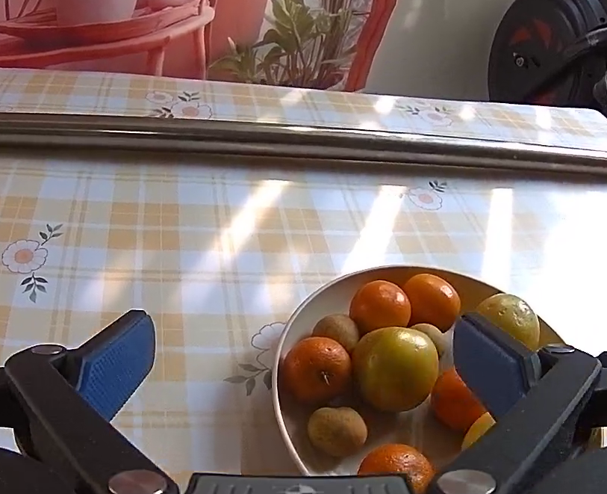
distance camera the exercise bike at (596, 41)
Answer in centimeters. Maybe 110.5 cm.
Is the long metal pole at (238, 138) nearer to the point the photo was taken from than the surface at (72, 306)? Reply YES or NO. NO
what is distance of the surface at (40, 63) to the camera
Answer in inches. The camera is 25.3 in from the surface at (40, 63).
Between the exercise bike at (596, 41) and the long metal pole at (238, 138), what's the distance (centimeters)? Around 105.9 cm.
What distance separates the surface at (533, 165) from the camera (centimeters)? Approximately 52.5 cm.
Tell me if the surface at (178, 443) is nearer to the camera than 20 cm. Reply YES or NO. NO
